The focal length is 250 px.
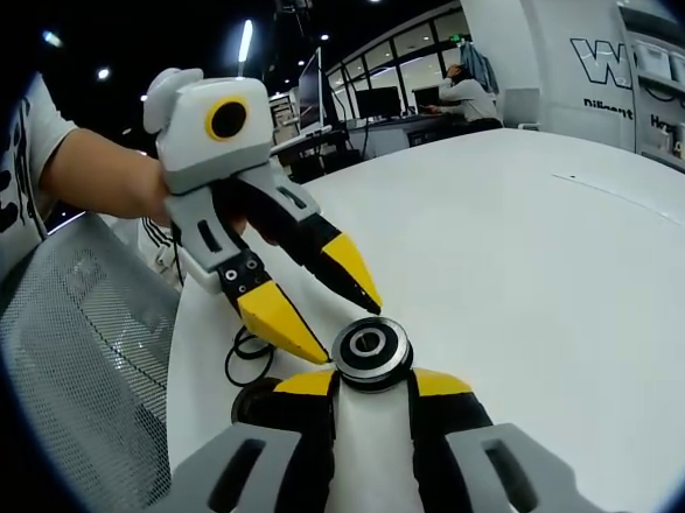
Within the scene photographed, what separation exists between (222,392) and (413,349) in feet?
0.43

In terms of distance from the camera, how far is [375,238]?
0.843 feet

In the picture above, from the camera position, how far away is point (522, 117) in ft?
4.73

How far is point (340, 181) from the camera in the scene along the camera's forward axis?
1.694ft

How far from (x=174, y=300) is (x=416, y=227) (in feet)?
1.05

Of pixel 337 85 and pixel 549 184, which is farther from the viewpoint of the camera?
pixel 337 85

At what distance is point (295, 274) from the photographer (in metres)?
0.24

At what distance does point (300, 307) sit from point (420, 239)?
12.8 cm

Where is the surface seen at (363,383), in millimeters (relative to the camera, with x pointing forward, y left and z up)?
(112, -9, -63)

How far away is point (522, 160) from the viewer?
37.3 centimetres

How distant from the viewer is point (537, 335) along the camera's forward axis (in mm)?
105

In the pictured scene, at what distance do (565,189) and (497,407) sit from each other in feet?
1.08

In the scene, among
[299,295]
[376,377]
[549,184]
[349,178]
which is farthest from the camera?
[349,178]

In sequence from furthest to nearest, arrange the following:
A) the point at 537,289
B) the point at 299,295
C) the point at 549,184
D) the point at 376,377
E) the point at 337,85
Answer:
1. the point at 337,85
2. the point at 549,184
3. the point at 299,295
4. the point at 537,289
5. the point at 376,377

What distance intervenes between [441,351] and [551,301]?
85 millimetres

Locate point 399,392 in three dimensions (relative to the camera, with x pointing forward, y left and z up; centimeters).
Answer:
(11.2, -2.8, -7.1)

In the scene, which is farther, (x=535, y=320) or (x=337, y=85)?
(x=337, y=85)

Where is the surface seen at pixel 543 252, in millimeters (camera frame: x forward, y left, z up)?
(157, -167, 3)

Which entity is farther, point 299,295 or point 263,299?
point 299,295

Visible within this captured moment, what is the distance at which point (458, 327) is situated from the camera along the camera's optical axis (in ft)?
0.44

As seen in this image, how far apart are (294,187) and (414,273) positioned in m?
0.11

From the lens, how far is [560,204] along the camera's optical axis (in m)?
0.21

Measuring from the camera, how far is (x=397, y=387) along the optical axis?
0.376 ft
